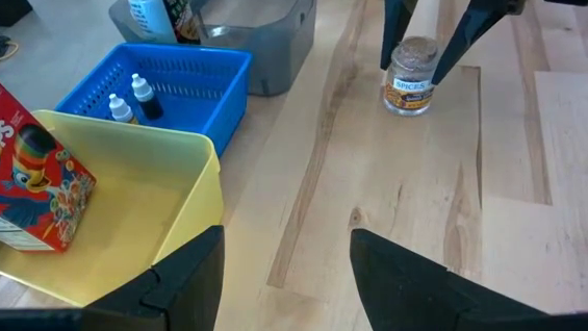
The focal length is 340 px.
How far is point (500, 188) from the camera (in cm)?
24.7
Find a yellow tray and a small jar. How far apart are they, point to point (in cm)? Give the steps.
Yellow tray: at (156, 199), depth ≈ 28.9 cm
Small jar: at (408, 88), depth ≈ 28.0 cm
Gap across the image ≈ 23.2 cm
Depth gap = 28.9 − 28.0 = 0.9 cm
Distance = √(gap across the image² + depth gap²) = √(23.2² + 0.9²) = 23.2 cm
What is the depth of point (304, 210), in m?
0.262
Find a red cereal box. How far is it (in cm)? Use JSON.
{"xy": [3, 178], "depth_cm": 21.9}
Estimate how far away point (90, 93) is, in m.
0.318
